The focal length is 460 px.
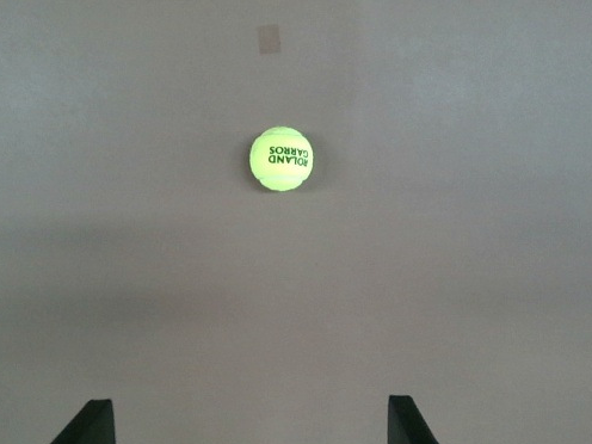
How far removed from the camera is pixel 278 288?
0.553 meters

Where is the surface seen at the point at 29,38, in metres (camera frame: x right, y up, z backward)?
(-0.283, 0.194, -0.483)

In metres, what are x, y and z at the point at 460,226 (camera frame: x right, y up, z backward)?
(0.193, -0.005, -0.550)

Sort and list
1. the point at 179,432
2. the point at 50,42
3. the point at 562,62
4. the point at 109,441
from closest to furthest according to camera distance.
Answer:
1. the point at 109,441
2. the point at 50,42
3. the point at 562,62
4. the point at 179,432

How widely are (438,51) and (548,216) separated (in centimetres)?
23.4

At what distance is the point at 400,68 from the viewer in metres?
0.511

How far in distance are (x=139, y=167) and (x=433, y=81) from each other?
34.1cm

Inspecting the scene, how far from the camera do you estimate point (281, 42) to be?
49.9 centimetres

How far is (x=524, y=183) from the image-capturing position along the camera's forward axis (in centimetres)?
54.5

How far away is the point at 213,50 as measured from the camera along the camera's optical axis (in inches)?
19.57

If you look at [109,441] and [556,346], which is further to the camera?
[556,346]

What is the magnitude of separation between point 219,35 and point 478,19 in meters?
0.279

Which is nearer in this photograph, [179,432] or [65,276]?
[65,276]

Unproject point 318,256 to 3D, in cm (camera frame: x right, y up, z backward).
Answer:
(2.6, -4.0, -54.8)

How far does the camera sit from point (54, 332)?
547mm

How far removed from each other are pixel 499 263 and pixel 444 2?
303 mm

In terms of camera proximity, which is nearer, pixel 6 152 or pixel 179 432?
pixel 6 152

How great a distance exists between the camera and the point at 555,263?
0.566 m

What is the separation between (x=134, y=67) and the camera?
495 mm

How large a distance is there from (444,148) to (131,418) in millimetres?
506

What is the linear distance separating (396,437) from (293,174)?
0.367 meters

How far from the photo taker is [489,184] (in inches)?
21.36

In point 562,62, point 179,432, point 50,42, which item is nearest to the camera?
point 50,42
